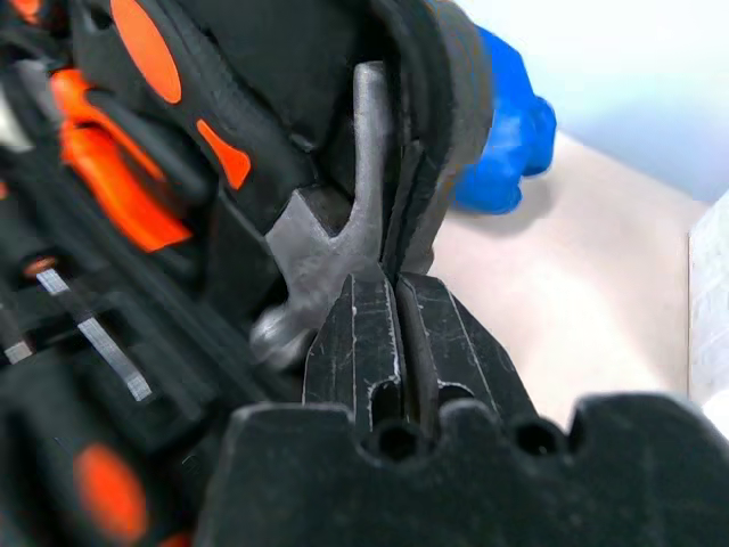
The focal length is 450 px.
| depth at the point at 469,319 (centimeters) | 8.1 |
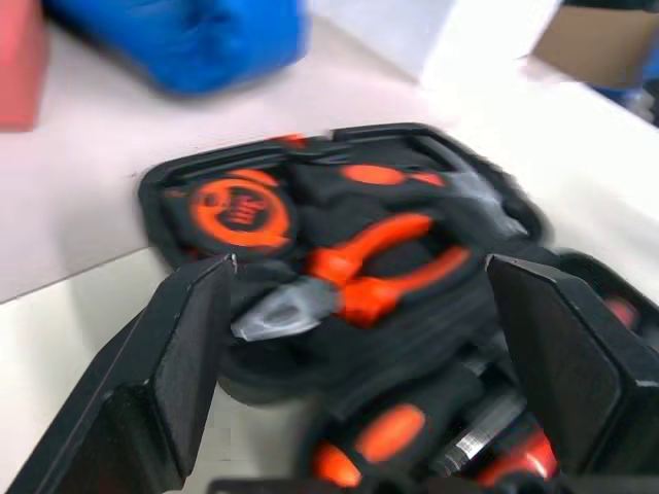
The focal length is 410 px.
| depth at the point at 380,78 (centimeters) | 40.2 |
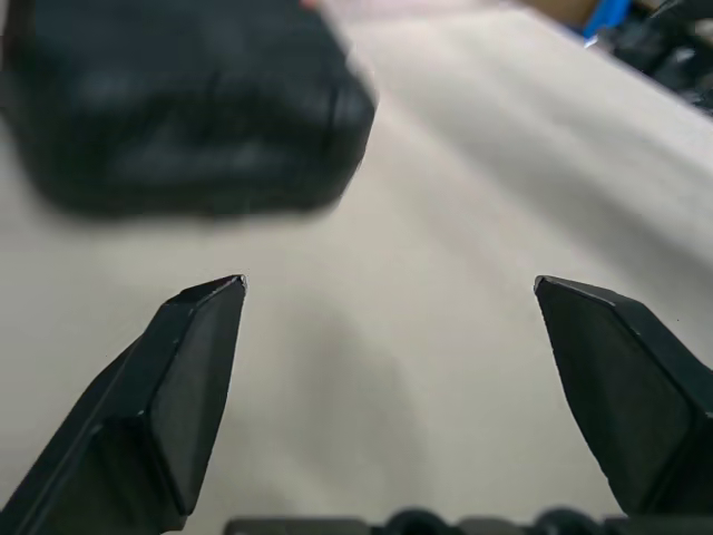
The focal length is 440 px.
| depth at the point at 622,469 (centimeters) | 7.3 |
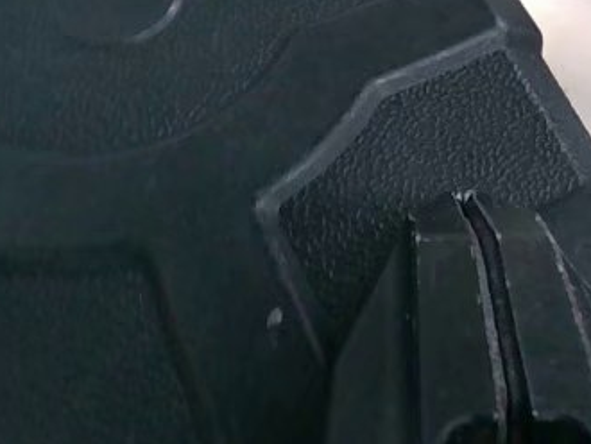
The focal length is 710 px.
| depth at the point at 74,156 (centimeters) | 10.9 |
